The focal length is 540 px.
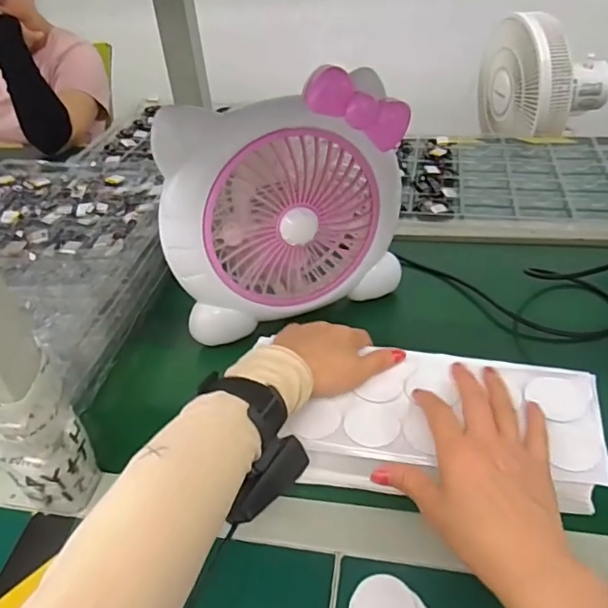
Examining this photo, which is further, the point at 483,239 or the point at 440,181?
the point at 440,181

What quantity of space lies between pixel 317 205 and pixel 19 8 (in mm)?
956

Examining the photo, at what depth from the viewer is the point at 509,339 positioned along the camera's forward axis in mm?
649

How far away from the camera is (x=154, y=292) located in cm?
63.4

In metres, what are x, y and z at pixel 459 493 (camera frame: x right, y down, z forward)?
(0.095, 0.116, 0.339)

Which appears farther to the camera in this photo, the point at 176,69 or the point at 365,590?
the point at 176,69

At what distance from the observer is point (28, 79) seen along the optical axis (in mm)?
994

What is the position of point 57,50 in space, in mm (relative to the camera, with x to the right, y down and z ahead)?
(-539, -554, 1137)

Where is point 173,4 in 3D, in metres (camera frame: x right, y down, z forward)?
(-0.148, -0.342, 0.595)

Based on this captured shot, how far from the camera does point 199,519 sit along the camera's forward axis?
29.2 centimetres

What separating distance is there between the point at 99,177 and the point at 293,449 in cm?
54.4

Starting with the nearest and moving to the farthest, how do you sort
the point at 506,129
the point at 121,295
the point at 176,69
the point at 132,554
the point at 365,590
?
1. the point at 132,554
2. the point at 365,590
3. the point at 121,295
4. the point at 176,69
5. the point at 506,129

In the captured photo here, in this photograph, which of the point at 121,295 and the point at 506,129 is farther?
the point at 506,129

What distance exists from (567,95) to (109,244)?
0.864m

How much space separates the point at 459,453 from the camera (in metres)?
0.347

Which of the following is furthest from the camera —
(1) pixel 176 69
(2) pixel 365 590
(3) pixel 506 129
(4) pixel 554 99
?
(3) pixel 506 129

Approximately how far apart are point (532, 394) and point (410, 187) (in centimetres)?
44.5

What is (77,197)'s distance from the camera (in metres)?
0.708

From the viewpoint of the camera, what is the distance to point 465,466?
34.1 cm

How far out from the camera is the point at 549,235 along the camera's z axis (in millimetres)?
724

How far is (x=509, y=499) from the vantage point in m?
0.323

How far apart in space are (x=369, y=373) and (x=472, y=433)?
0.118 metres

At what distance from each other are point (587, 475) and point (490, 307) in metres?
0.292
